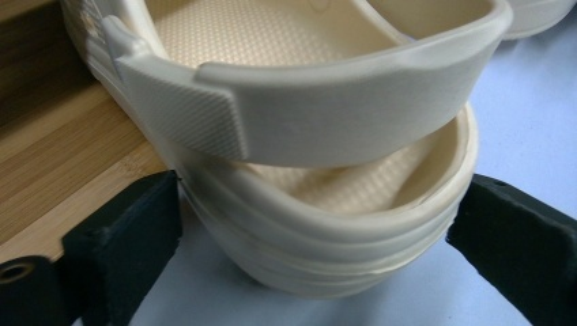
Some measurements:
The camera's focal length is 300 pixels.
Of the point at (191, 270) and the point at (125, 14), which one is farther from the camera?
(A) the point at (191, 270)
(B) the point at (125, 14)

(A) the point at (191, 270)

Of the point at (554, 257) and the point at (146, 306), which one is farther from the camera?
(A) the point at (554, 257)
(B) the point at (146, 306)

(B) the point at (146, 306)

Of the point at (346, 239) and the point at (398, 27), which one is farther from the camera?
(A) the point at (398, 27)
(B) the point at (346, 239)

(A) the point at (398, 27)

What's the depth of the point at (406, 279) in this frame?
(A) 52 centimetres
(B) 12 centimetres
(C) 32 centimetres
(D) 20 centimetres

(B) 12 centimetres

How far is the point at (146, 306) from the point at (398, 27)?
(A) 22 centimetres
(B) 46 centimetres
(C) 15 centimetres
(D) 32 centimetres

(C) 15 centimetres

